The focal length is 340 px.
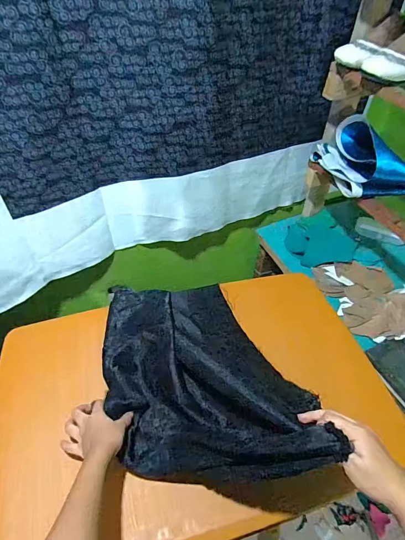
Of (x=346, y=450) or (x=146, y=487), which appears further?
(x=146, y=487)

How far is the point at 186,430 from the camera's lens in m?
0.595

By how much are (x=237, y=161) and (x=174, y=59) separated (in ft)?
1.101

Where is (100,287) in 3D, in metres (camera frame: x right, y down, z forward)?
(-0.346, 0.059, 1.159)

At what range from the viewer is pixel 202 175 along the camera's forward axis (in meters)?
0.959

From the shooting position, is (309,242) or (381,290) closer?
(381,290)

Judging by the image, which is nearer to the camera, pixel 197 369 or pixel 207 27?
pixel 197 369

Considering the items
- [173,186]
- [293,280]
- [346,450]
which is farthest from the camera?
[173,186]

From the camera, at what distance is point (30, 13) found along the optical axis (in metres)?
0.582

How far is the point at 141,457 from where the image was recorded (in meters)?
0.555

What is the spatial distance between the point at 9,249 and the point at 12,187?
0.596ft

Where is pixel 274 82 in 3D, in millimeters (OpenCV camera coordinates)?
(186, -484, 876)

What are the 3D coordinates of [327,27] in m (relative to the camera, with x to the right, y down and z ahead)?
(0.307, -0.593, 0.832)

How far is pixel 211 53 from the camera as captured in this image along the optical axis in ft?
2.459

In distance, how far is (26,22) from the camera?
1.920 ft

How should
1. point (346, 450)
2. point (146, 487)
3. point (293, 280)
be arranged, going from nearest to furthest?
point (346, 450)
point (146, 487)
point (293, 280)

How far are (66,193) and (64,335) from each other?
0.350 meters

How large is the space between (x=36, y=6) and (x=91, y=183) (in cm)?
36.4

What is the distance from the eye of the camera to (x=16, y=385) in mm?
656

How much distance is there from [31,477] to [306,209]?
105.8 cm

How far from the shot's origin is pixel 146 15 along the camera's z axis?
658 mm

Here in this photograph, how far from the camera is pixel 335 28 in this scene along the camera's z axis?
0.839 meters

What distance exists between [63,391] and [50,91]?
58.9cm
